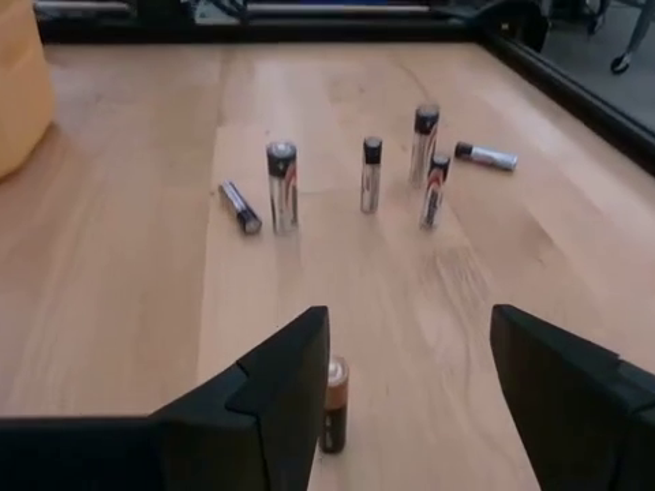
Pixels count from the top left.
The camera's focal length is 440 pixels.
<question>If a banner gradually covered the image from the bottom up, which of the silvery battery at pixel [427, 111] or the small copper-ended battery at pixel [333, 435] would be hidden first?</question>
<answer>The small copper-ended battery</answer>
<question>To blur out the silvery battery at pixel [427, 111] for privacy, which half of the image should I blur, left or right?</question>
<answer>Right</answer>
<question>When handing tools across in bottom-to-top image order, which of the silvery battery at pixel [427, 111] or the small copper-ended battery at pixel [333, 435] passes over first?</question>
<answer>The small copper-ended battery</answer>
